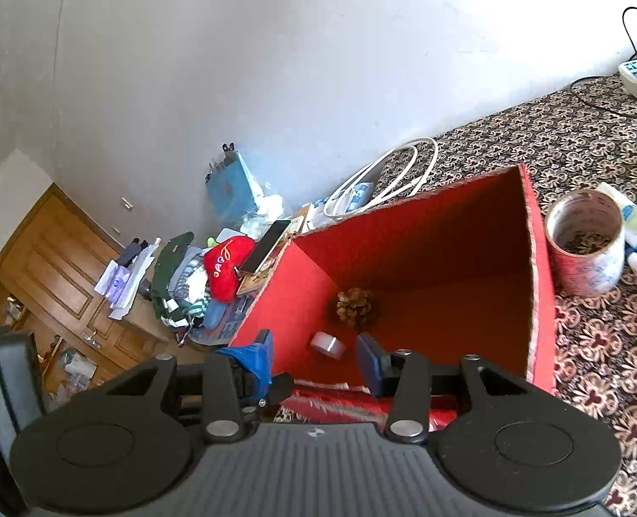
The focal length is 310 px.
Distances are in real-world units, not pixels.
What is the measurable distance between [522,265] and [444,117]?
0.42 m

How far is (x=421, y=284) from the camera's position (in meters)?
0.36

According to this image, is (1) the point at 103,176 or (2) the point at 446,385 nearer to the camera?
(2) the point at 446,385

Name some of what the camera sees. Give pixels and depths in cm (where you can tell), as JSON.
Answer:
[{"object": "patterned jar", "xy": [585, 243], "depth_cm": 23.1}, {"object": "floral cloth", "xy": [591, 344]}]

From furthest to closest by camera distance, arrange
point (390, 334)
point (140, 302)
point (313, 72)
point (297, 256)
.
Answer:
point (140, 302) > point (313, 72) > point (297, 256) > point (390, 334)

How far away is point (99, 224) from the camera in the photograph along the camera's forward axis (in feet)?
6.46

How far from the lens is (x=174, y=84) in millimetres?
757

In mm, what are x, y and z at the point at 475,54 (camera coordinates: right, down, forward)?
(289, -376, 434)

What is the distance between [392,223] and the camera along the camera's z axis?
0.31 metres

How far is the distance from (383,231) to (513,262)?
0.14 m

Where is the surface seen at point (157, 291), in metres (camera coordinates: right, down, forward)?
(-0.437, 0.089, 0.771)

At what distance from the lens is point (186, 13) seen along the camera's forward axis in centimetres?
55.5

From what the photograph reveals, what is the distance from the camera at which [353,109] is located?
0.64 metres

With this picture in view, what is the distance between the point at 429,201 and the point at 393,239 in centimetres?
6.9

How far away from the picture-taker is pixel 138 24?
1.992 feet

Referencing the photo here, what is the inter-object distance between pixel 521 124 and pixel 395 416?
55.2 cm

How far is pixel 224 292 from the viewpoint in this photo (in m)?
0.75

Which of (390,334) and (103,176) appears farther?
(103,176)
